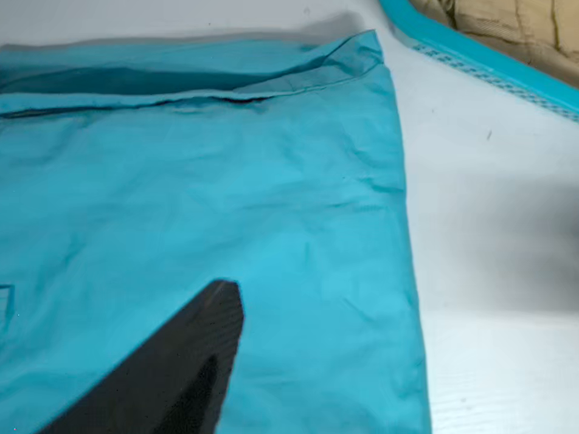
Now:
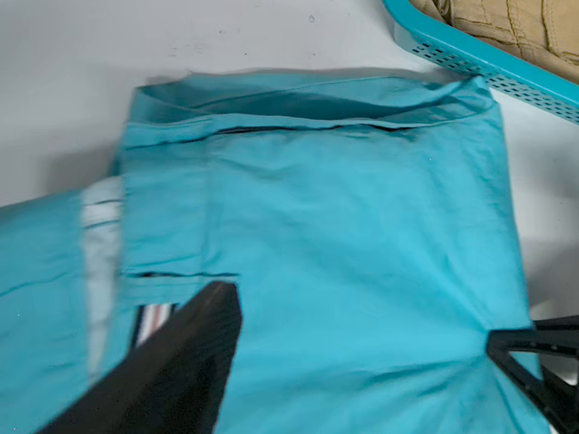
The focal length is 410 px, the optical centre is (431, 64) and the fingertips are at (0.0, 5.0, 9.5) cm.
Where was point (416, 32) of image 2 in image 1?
[409, 31]
